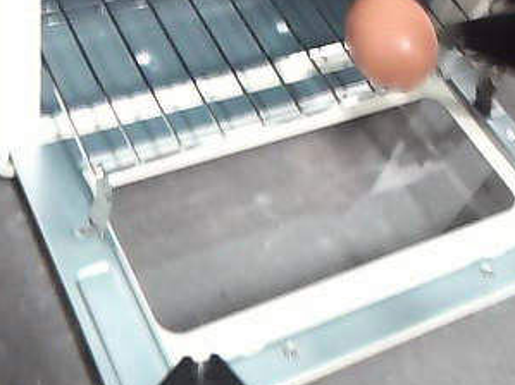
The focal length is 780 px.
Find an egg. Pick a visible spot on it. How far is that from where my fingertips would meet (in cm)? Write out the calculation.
Where the fingertips would meet: pixel (208, 375), depth ≈ 12.3 cm
Egg: pixel (390, 31), depth ≈ 38.1 cm
Forward = object depth - fingertip depth = 38.1 - 12.3 = 25.8 cm
Right of the fingertips ≈ 9.0 cm
Down from the fingertips ≈ -10.6 cm
Total distance = √(forward² + right² + down²) = √(25.8² + 9.0² + (-10.6)²) = 29.3 cm
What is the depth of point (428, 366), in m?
0.42
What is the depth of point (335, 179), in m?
0.48
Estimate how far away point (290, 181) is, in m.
0.47
